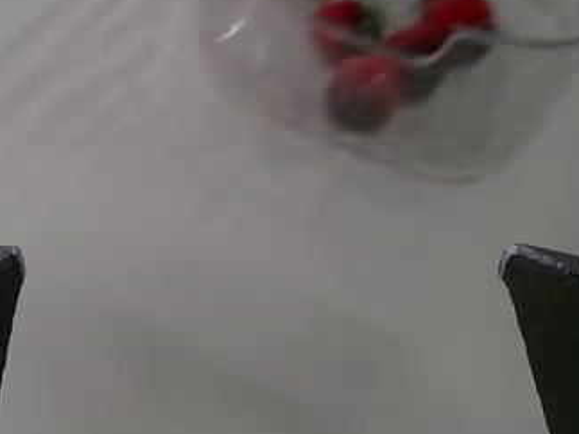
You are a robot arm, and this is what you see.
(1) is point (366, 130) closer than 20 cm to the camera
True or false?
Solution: false
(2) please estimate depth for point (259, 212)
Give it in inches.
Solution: around 10.5 in
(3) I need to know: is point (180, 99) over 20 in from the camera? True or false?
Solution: false
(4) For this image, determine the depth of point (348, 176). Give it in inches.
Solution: around 11.2 in
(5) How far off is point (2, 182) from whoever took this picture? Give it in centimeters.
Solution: around 25.6 cm
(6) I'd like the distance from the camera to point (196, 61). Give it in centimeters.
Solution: around 31.2 cm
